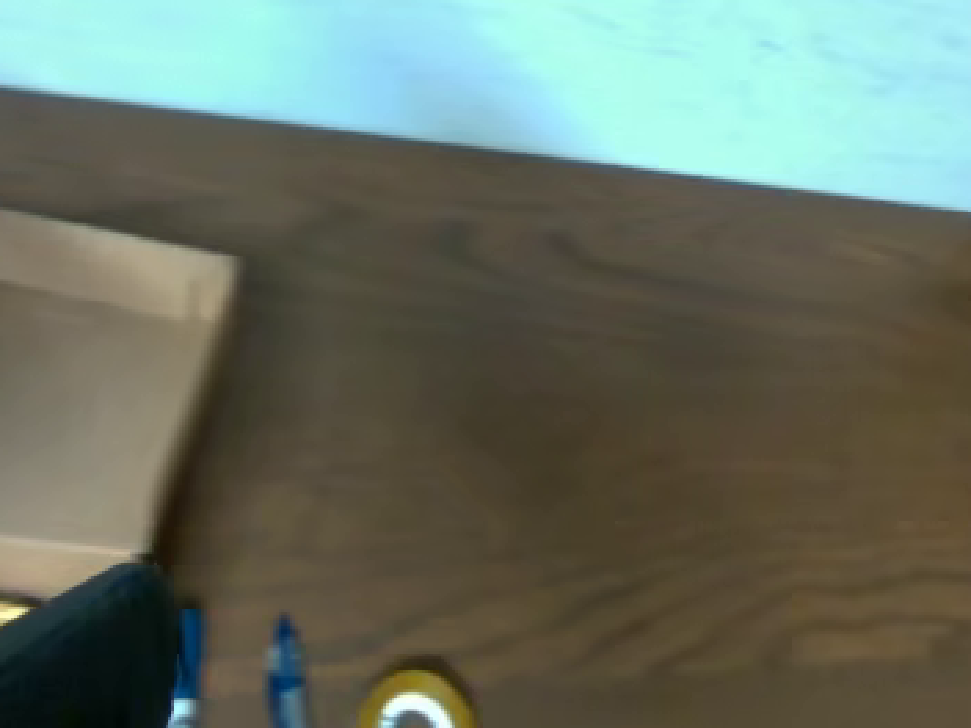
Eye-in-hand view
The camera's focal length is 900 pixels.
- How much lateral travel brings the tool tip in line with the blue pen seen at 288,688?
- Left by 15.0 cm
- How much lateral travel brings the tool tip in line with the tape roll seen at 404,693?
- Left by 9.7 cm
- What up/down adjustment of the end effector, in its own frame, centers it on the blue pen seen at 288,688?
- Down by 26.2 cm
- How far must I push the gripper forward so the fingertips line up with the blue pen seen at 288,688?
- 23.0 cm
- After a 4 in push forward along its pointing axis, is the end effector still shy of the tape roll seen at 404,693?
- Yes
